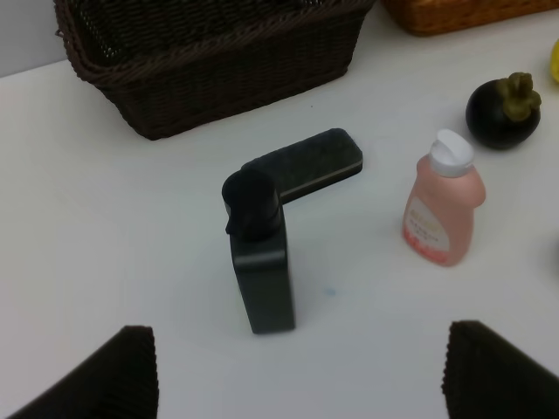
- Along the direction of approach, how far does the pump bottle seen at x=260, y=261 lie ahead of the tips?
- About 5.5 inches, forward only.
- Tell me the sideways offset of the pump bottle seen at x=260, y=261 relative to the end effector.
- Roughly 0.6 inches to the left for the pump bottle seen at x=260, y=261.
